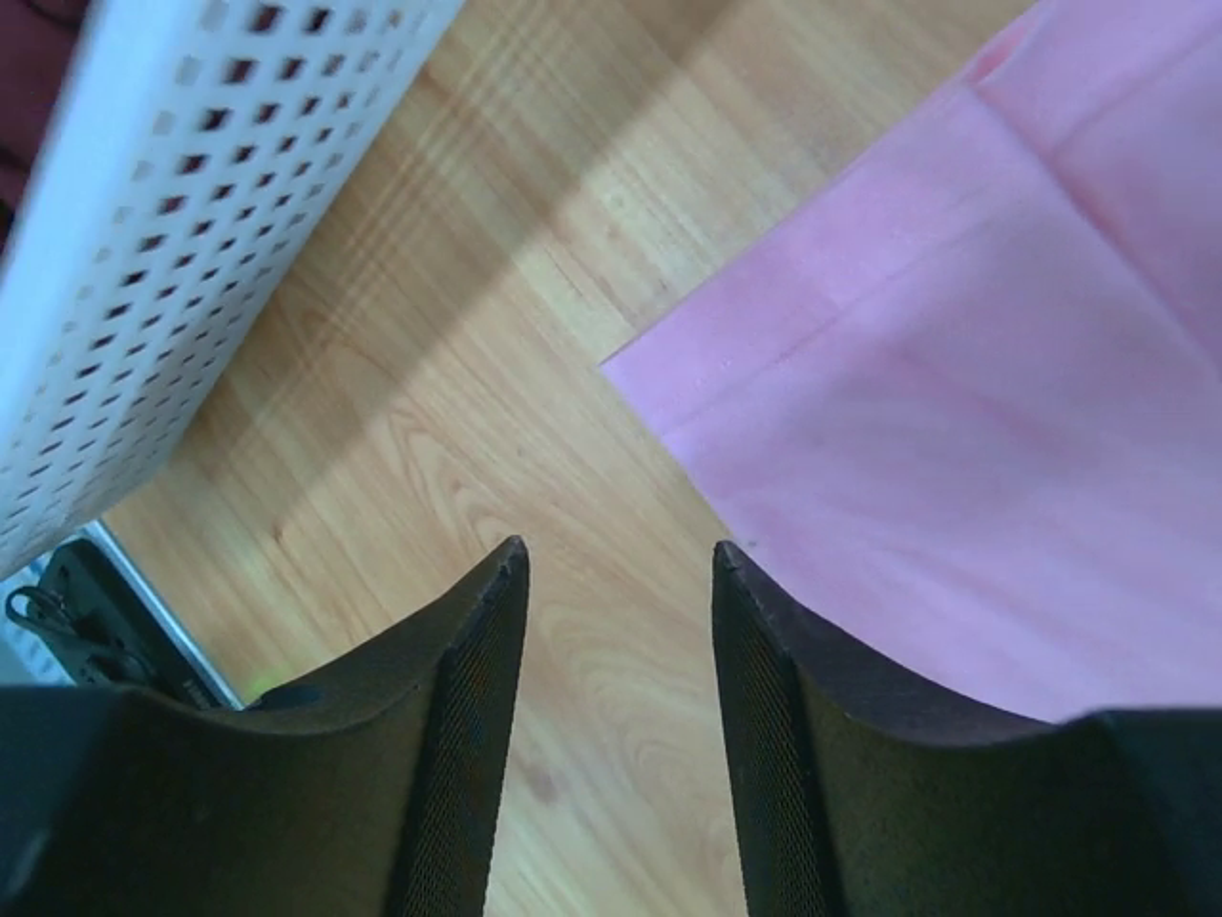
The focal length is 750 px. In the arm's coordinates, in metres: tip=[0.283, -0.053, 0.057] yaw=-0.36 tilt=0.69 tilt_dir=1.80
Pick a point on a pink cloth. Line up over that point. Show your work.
Pink cloth: pixel (944, 400)
Spot straight below the gripper: (702, 489)
Offset right in the picture ≈ 0.054 m
Offset up in the picture ≈ 0.029 m
Picture right, in the arm's axes = (cos(yaw), sin(yaw)) = (cos(-0.36), sin(-0.36)) = (0.936, -0.352)
Picture up, in the arm's axes = (-sin(yaw), cos(yaw)) = (0.352, 0.936)
Move = offset right × picture right + offset up × picture up = 0.054 × (0.936, -0.352) + 0.029 × (0.352, 0.936) = (0.061, 0.008) m
Target = tip + move = (0.283, -0.053) + (0.061, 0.008) = (0.344, -0.045) m
Length of the move = √(0.061² + 0.008²) = 0.062 m
Lined up before moving (within 0.02 m)? 0.062 ≥ 0.02, so no
